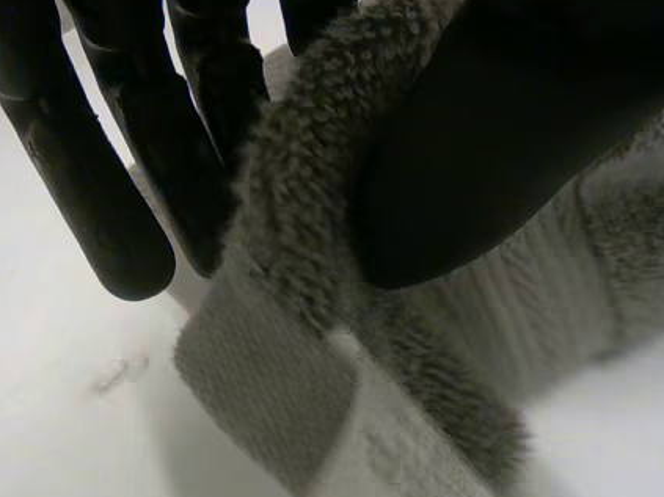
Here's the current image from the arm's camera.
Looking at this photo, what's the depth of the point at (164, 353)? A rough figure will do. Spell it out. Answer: twenty-three centimetres
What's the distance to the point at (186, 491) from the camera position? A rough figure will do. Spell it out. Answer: eighteen centimetres
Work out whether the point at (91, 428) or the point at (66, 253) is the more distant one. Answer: the point at (66, 253)
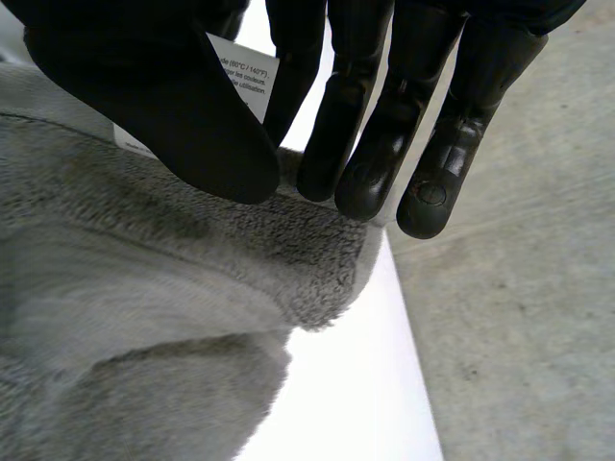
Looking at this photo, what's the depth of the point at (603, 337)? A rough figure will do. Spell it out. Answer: forty-nine centimetres
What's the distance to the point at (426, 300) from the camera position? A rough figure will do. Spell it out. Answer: sixty-two centimetres
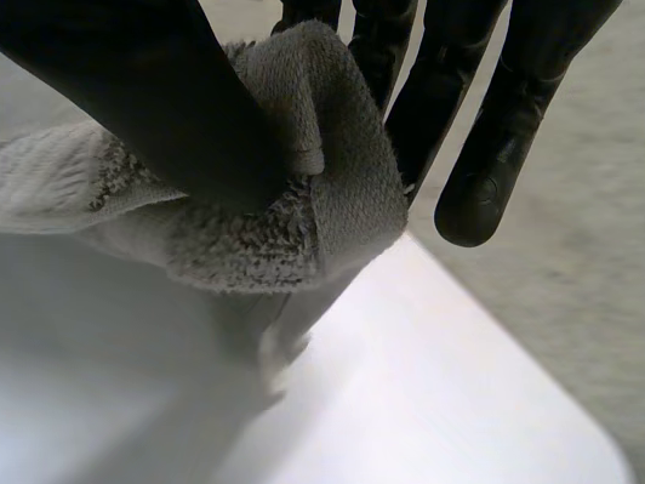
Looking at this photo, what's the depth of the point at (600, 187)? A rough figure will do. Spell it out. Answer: sixty-one centimetres
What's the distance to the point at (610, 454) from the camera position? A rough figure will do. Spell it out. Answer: sixty-three centimetres
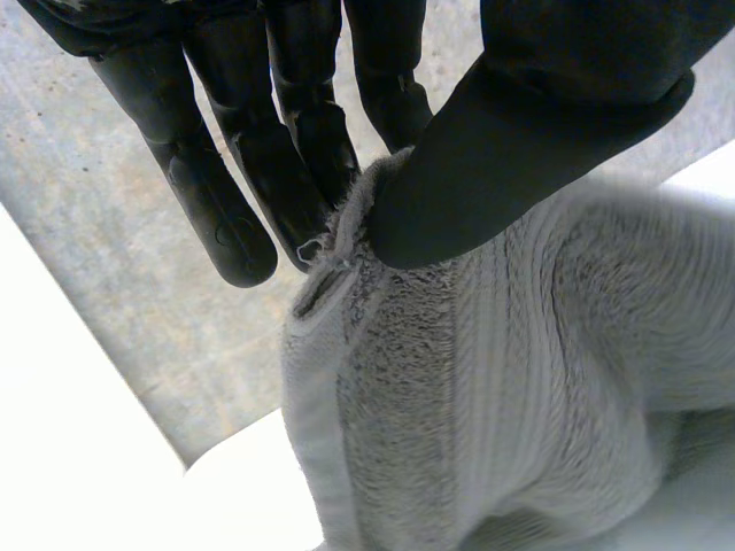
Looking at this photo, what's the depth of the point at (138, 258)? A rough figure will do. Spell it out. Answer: sixty-nine centimetres
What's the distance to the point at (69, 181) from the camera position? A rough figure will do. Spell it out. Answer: sixty-six centimetres
